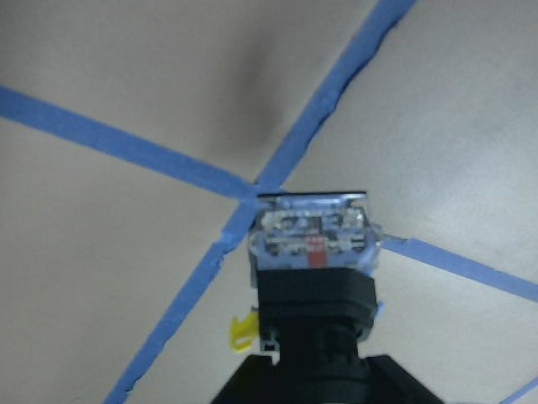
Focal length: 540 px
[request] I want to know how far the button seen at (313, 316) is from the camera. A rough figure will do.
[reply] 14 centimetres
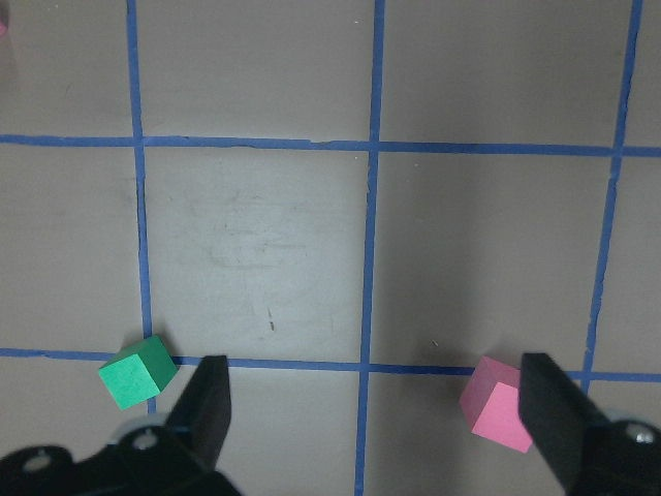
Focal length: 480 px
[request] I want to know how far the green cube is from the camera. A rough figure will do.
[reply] 49 centimetres
